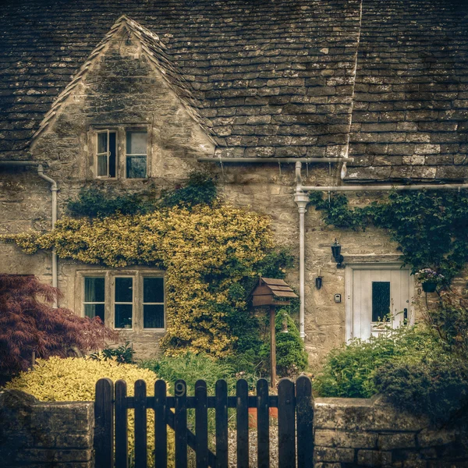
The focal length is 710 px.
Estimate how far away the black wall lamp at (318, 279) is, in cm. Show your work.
Endpoints: (318, 268), (318, 289)
Real size ≈ 39.5 cm
Size in the image = 289 - 268 = 21 px
Distance from the camera = focal length × real size / size in the image = 710 × 39.5 / 21 = 1335.5 cm
